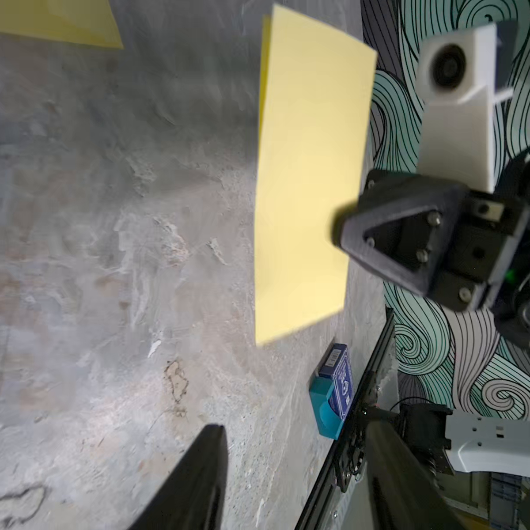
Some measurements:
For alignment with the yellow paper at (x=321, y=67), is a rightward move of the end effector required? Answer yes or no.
yes

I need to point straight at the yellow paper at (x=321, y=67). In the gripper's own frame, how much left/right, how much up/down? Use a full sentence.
The in-plane displacement from the gripper axis to the yellow paper at (x=321, y=67) amounts to 1.0 cm to the right and 10.3 cm up.

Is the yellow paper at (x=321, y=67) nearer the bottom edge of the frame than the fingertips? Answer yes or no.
No.

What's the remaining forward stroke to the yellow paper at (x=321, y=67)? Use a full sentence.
The forward offset of the yellow paper at (x=321, y=67) from the gripper's fingertips along the gripper's pointing direction is 8.3 cm.

